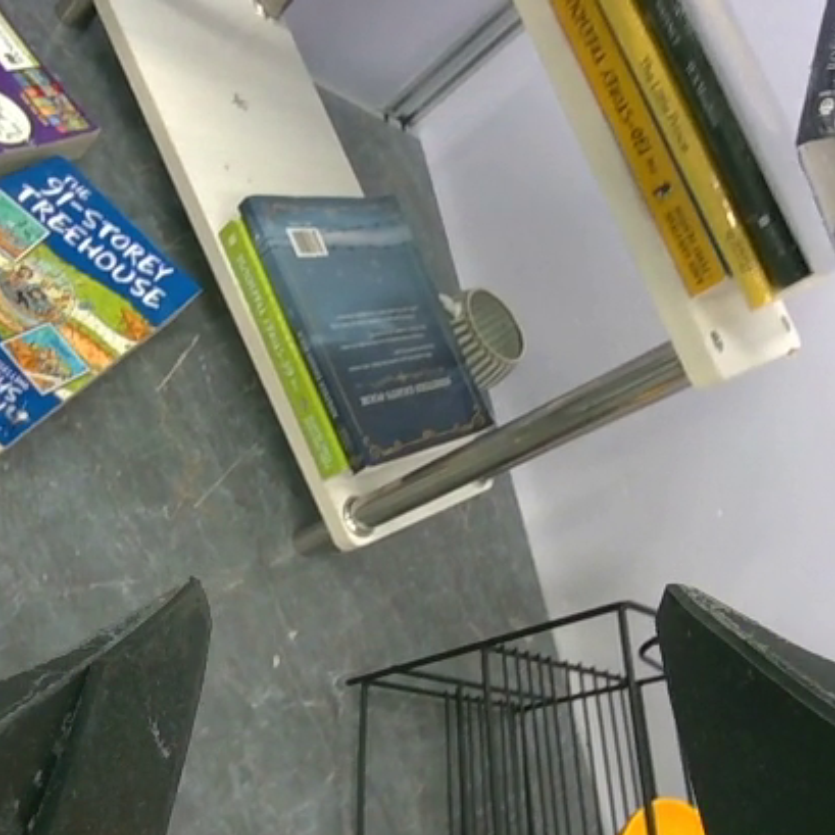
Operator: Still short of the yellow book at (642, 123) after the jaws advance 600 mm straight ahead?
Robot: no
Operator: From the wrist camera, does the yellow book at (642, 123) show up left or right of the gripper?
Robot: right
